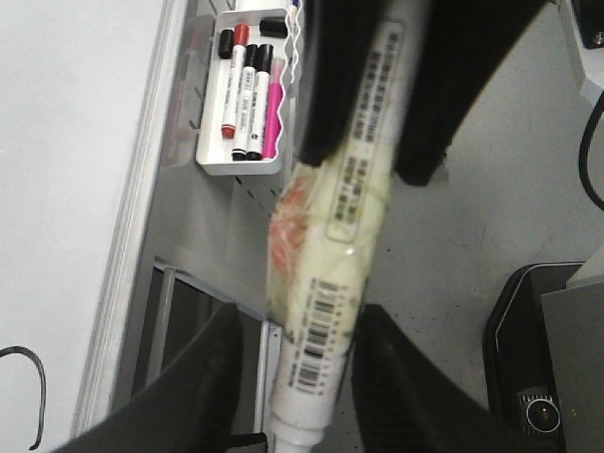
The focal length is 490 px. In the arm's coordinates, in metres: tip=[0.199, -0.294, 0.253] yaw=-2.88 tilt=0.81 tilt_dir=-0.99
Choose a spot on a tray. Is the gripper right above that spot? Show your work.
Tray: at (244, 91)
Going straight down, the gripper lands at: (297, 339)
Offset right in the picture ≈ -0.147 m
Offset up in the picture ≈ 0.290 m
Picture right, in the arm's axes = (cos(yaw), sin(yaw)) = (cos(-2.88), sin(-2.88)) = (-0.966, -0.259)
Picture up, in the arm's axes = (-sin(yaw), cos(yaw)) = (0.259, -0.966)
Move = offset right · picture right + offset up · picture up = -0.147 · (-0.966, -0.259) + 0.290 · (0.259, -0.966) = (0.217, -0.242) m
Target = tip + move = (0.199, -0.294) + (0.217, -0.242) = (0.416, -0.536) m
Length of the move = √(0.217² + (-0.242)²) = 0.325 m
Lined up (within 0.02 m)? 0.325 ≥ 0.02, so no
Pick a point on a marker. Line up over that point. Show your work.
Marker: at (276, 108)
Going straight down, the gripper lands at: (297, 339)
Offset right in the picture ≈ -0.112 m
Offset up in the picture ≈ 0.266 m
Picture right, in the arm's axes = (cos(yaw), sin(yaw)) = (cos(-2.88), sin(-2.88)) = (-0.966, -0.259)
Picture up, in the arm's axes = (-sin(yaw), cos(yaw)) = (0.259, -0.966)
Move = offset right · picture right + offset up · picture up = -0.112 · (-0.966, -0.259) + 0.266 · (0.259, -0.966) = (0.177, -0.228) m
Target = tip + move = (0.199, -0.294) + (0.177, -0.228) = (0.376, -0.522) m
Length of the move = √(0.177² + (-0.228)²) = 0.289 m
Lined up to begin with (within 0.02 m)? 0.289 ≥ 0.02, so no
